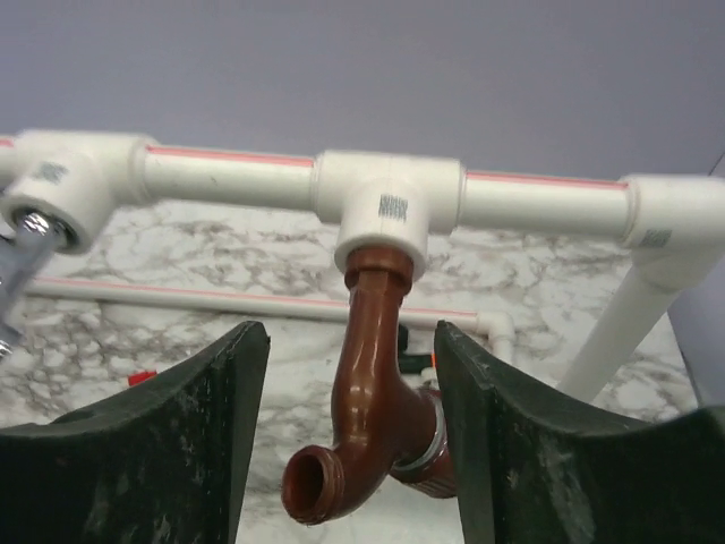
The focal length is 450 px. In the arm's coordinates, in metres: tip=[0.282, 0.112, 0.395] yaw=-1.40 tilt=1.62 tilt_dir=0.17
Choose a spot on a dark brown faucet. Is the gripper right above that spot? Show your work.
Dark brown faucet: pixel (389, 425)
Spot straight below the gripper: (349, 343)
Gap right in the image ~ 0.013 m
Gap up in the image ~ -0.027 m
Image right, in the arm's axes = (cos(yaw), sin(yaw)) = (cos(-1.40), sin(-1.40)) = (0.170, -0.985)
Image up, in the arm's axes = (-sin(yaw), cos(yaw)) = (0.985, 0.170)
Move = gap right * image right + gap up * image up = 0.013 * (0.170, -0.985) + (-0.027) * (0.985, 0.170) = (-0.024, -0.017) m
Goal = tip + move = (0.282, 0.112) + (-0.024, -0.017) = (0.258, 0.095) m
Distance to move = sqrt((-0.024)**2 + (-0.017)**2) = 0.029 m
Lined up (within 0.02 m)? 0.029 >= 0.02, so no
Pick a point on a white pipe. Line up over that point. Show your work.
White pipe: pixel (638, 305)
Spot straight below the gripper: (349, 343)
Gap right in the image ~ 0.147 m
Gap up in the image ~ 0.056 m
Image right, in the arm's axes = (cos(yaw), sin(yaw)) = (cos(-1.40), sin(-1.40)) = (0.170, -0.985)
Image up, in the arm's axes = (-sin(yaw), cos(yaw)) = (0.985, 0.170)
Move = gap right * image right + gap up * image up = 0.147 * (0.170, -0.985) + 0.056 * (0.985, 0.170) = (0.080, -0.135) m
Goal = tip + move = (0.282, 0.112) + (0.080, -0.135) = (0.362, -0.023) m
Distance to move = sqrt(0.080**2 + (-0.135)**2) = 0.157 m
Lined up before moving (within 0.02 m)? 0.157 >= 0.02, so no
